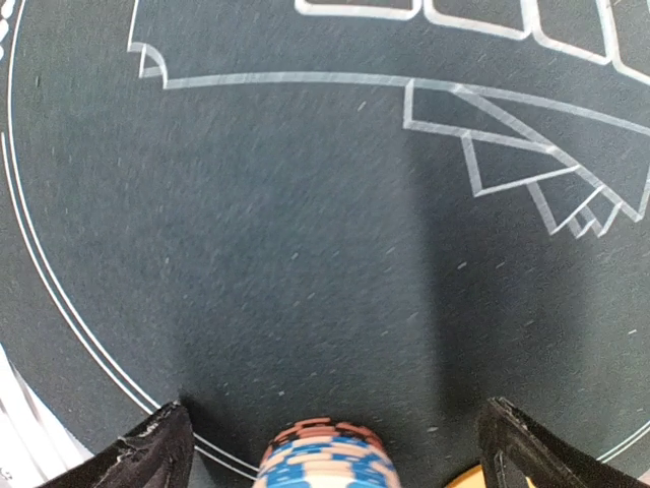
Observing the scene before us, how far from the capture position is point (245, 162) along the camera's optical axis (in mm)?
84

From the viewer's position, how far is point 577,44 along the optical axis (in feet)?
0.257

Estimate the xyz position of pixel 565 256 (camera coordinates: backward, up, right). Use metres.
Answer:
(-0.089, -0.005, 0.072)

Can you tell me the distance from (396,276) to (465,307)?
0.023 meters

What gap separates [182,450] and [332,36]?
0.124 metres

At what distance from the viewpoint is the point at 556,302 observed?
3.58 inches

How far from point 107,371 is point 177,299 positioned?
4.2 cm

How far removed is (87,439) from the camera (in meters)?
0.098

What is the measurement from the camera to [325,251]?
88 mm

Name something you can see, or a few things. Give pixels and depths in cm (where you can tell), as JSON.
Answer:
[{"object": "orange button", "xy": [469, 480]}, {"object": "black round mat", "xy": [306, 225], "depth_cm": 8.6}]

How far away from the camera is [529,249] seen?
3.47 inches

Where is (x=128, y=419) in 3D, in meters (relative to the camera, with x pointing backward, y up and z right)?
(-0.096, -0.063, -0.071)

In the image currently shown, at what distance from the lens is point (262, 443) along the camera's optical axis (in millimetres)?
97

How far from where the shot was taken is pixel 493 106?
0.269ft

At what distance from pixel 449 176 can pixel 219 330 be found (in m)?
0.075
